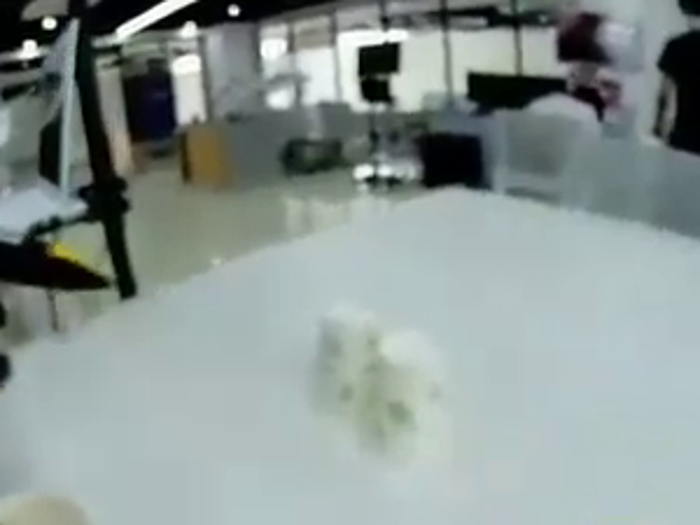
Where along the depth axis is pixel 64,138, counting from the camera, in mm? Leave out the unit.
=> 532
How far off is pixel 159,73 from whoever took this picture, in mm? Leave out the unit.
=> 5431
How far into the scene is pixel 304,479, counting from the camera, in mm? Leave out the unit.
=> 335
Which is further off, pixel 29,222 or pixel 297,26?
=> pixel 297,26
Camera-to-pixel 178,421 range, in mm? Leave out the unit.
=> 403
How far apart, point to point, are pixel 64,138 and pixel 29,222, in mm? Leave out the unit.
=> 118
